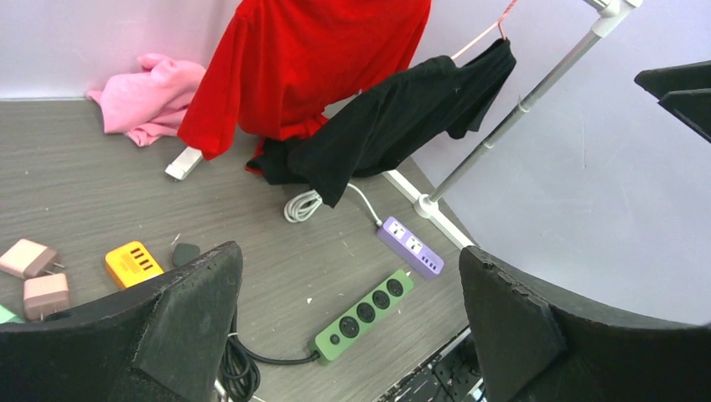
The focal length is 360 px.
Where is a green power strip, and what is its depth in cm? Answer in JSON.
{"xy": [376, 305], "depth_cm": 64.7}
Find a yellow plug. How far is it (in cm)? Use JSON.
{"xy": [132, 265], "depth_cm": 49.6}
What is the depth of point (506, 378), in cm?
10.0
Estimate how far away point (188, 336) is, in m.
0.10
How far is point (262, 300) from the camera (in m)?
0.59
